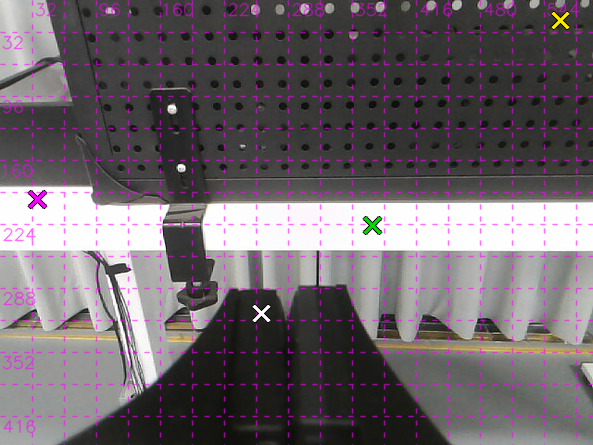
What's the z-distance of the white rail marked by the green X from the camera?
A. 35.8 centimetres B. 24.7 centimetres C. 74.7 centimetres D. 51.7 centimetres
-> A
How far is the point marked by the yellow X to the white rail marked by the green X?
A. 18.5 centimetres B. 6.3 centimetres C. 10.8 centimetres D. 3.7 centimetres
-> A
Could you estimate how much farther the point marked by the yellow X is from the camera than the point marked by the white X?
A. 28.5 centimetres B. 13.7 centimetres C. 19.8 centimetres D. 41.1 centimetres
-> C
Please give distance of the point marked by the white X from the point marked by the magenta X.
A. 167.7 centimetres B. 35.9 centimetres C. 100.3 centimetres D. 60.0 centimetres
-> B
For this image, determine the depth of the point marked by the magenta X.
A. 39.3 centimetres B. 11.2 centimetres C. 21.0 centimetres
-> A
